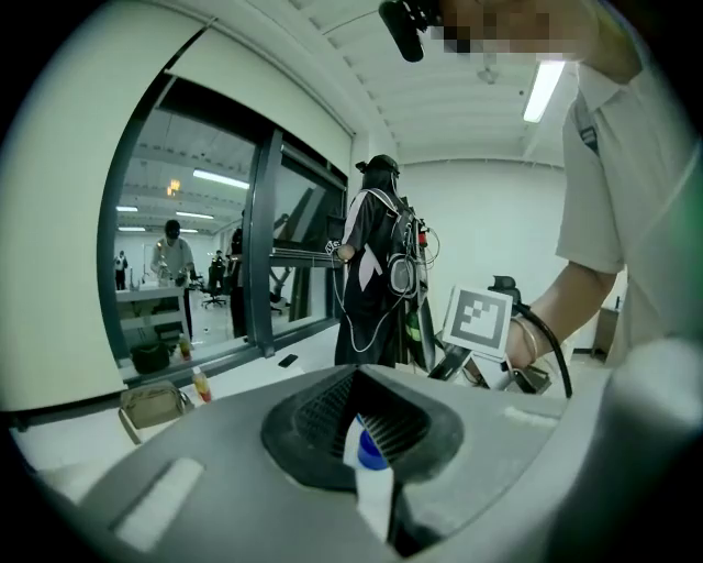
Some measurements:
depth diff the spot at pixel 439,251 - the spot at pixel 375,201:
145.4cm
range the spot at pixel 473,191 to the spot at pixel 271,258:
260.8cm
depth at the spot at pixel 271,258:
101.1cm
range the spot at pixel 331,156 to the spot at pixel 375,201:
105.4cm
Euclidean distance the spot at pixel 360,249 to the spot at pixel 439,251:
188.6cm
depth to the spot at pixel 331,156:
132.5cm
